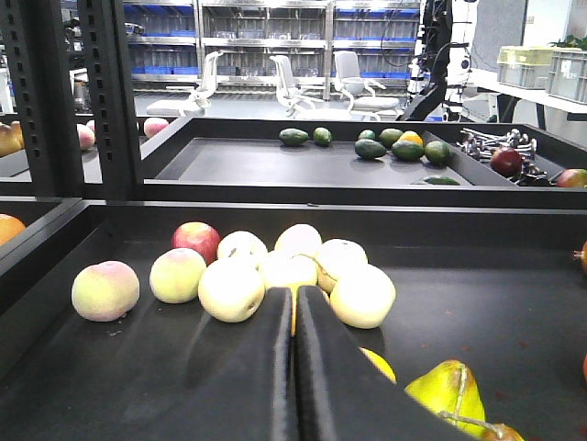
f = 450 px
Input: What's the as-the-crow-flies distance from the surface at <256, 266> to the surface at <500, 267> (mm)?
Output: 408 millimeters
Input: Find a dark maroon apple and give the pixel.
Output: <505, 162>
